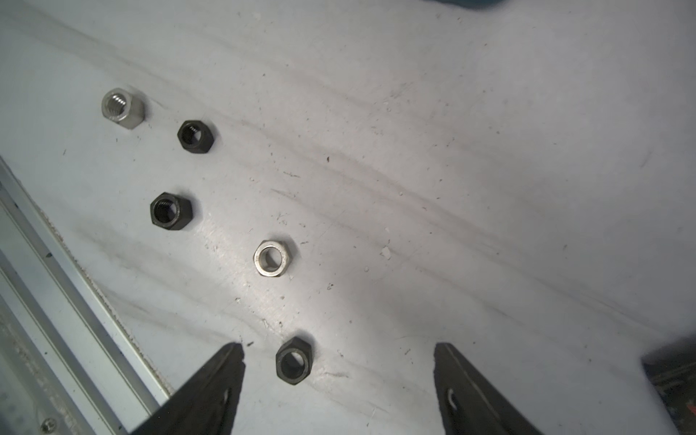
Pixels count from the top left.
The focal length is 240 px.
the black nut width (real):
2.5 cm
the desktop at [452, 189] z distance from camera:
18.0 cm
the black nut distance to camera:
16.9 cm
